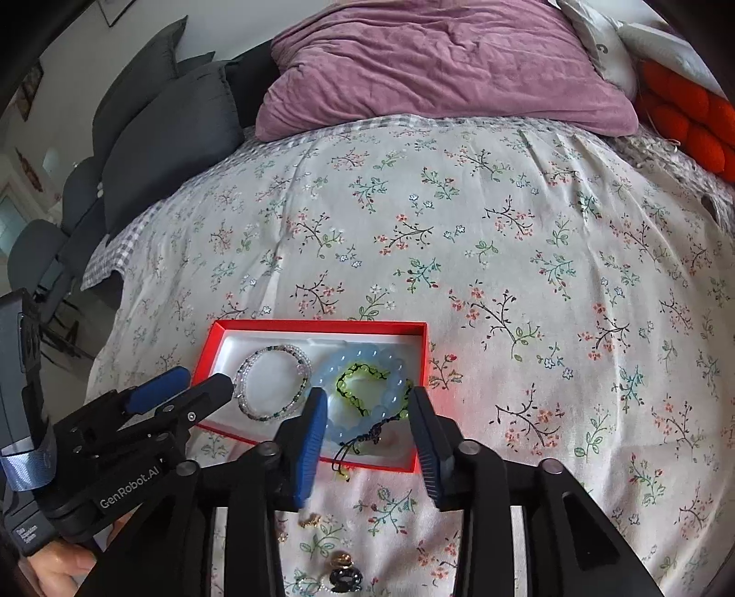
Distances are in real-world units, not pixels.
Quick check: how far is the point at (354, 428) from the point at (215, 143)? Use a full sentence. The distance from the point at (354, 428) to the point at (215, 143) is 77.6 centimeters.
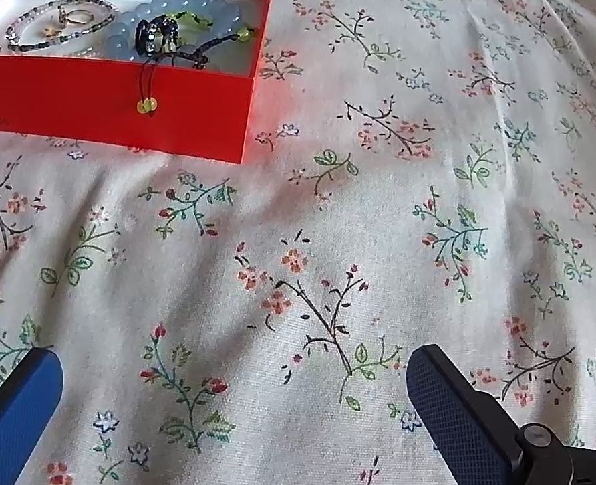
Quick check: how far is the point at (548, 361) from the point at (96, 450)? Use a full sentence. The distance from the point at (548, 361) to the point at (96, 450) is 20.7 centimeters.
